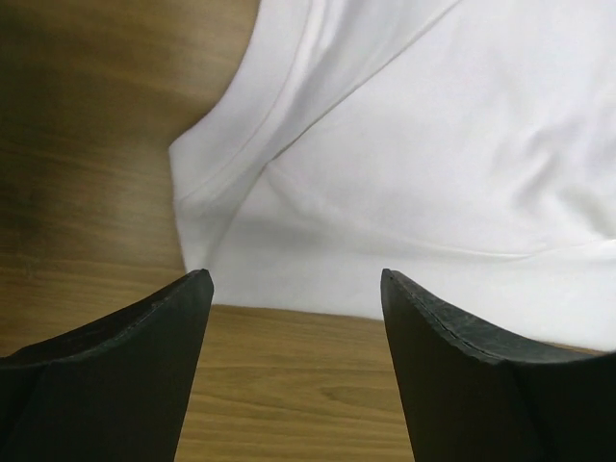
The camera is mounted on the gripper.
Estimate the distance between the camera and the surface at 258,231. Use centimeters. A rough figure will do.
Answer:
19
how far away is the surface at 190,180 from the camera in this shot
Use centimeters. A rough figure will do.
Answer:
18
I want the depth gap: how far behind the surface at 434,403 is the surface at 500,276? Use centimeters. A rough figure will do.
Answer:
13
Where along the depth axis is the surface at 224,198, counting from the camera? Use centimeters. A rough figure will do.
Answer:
18
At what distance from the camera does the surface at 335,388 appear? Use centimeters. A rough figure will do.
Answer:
23
